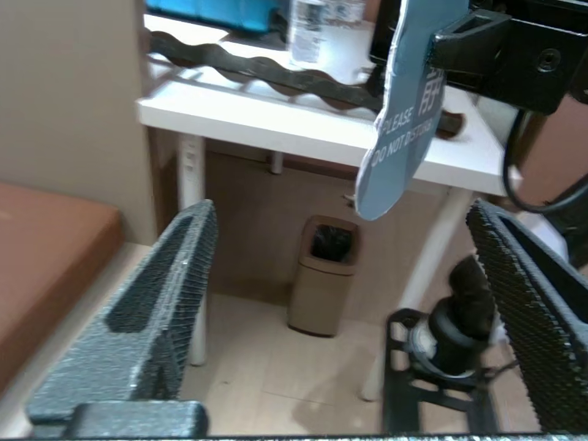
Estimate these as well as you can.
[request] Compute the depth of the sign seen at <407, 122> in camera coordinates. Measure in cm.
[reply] Close to 16.0 cm.
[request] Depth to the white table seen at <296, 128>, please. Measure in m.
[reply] About 0.606 m from the camera.
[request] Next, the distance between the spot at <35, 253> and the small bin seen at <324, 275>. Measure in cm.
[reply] Roughly 64.9 cm.
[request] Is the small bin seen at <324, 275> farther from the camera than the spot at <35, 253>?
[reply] Yep.
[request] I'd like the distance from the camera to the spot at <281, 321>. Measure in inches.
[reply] It's about 47.1 in away.
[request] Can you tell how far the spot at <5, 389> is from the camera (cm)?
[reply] It's 50.5 cm away.
